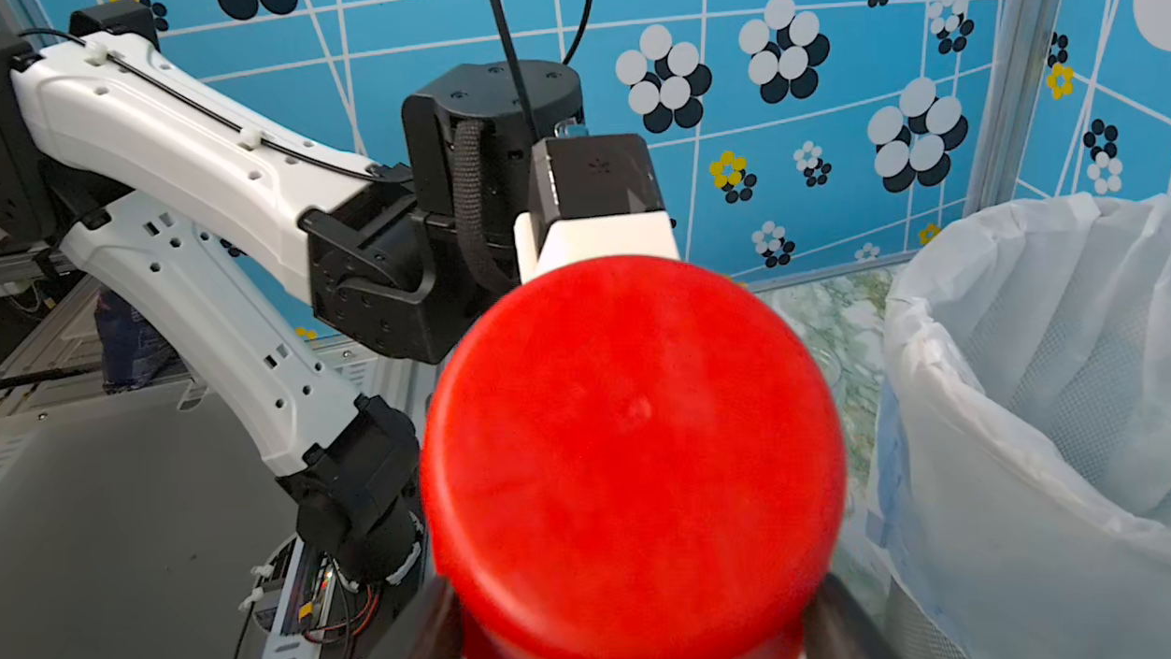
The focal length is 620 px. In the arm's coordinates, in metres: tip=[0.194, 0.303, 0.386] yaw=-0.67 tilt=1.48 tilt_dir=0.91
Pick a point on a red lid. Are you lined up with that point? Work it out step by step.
Red lid: pixel (629, 463)
Going straight down, the gripper lands at: (618, 610)
Offset right in the picture ~ 0.003 m
Offset up in the picture ~ 0.002 m
Picture right, in the arm's axes = (cos(yaw), sin(yaw)) = (cos(-0.67), sin(-0.67)) = (0.784, -0.621)
Picture up, in the arm's axes = (-sin(yaw), cos(yaw)) = (0.621, 0.784)
Move = offset right * picture right + offset up * picture up = 0.003 * (0.784, -0.621) + 0.002 * (0.621, 0.784) = (0.004, 0.000) m
Goal = tip + move = (0.194, 0.303) + (0.004, 0.000) = (0.198, 0.303) m
Length of the move = sqrt(0.004**2 + 0.000**2) = 0.004 m
Lined up (within 0.02 m)? 0.004 < 0.02, so yes
